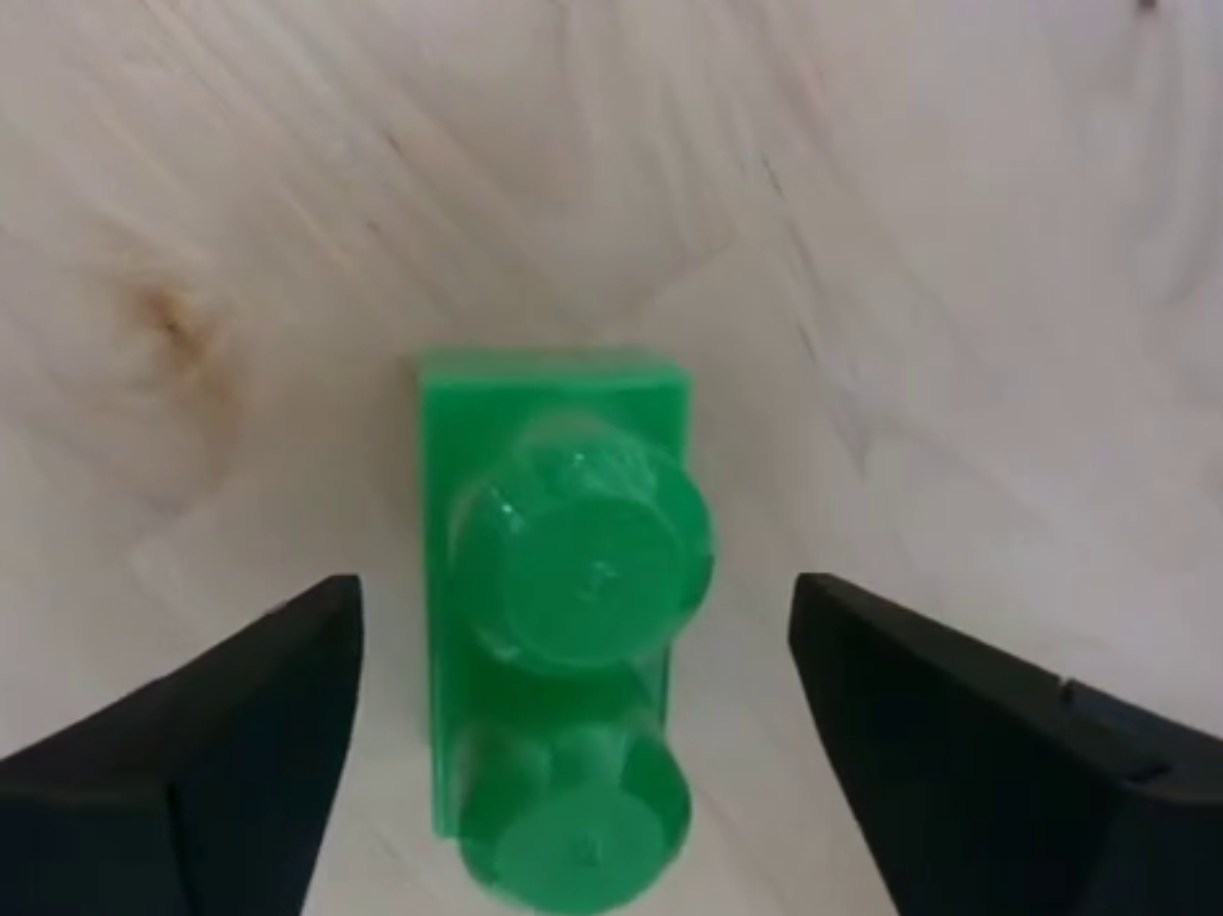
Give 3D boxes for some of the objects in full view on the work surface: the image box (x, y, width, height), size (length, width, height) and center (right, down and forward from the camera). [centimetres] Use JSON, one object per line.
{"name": "green toy block", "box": [421, 351, 291, 565], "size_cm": [5.8, 3.0, 3.8], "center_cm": [-0.8, 1.7, 10.2]}

